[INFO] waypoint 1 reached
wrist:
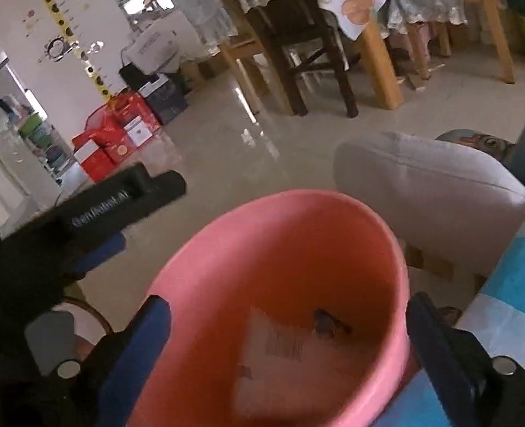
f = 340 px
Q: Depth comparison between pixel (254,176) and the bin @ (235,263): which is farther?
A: pixel (254,176)
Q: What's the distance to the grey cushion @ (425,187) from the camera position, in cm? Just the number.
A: 28.7
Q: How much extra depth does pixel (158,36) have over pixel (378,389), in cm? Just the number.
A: 249.2
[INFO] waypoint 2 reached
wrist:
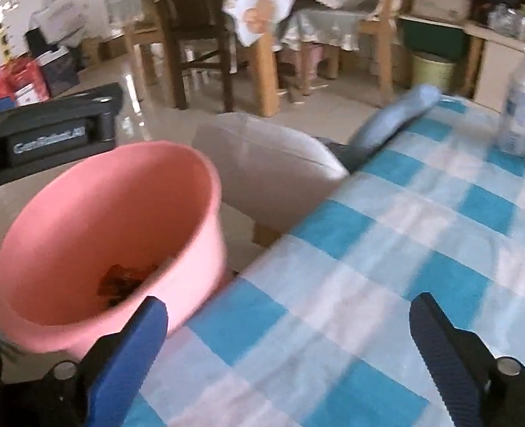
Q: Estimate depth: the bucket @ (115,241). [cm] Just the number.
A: 36.5
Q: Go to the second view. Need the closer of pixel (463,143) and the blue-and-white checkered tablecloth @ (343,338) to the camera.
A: blue-and-white checkered tablecloth @ (343,338)
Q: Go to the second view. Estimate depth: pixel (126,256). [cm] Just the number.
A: 38.6
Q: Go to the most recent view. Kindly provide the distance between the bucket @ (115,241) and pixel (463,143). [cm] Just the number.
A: 43.8
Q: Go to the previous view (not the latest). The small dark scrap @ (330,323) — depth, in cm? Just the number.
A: 34.7
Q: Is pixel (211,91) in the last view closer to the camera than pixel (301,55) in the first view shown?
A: no
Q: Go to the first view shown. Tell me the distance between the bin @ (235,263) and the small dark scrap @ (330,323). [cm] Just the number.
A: 13.1
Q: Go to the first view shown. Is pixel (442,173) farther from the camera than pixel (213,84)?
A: no
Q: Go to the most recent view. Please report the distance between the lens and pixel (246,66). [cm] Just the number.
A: 139.4
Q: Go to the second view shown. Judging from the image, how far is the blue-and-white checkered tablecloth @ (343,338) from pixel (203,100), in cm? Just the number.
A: 165.7
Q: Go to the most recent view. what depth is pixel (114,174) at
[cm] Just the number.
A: 32.7
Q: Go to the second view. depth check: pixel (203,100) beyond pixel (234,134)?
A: yes
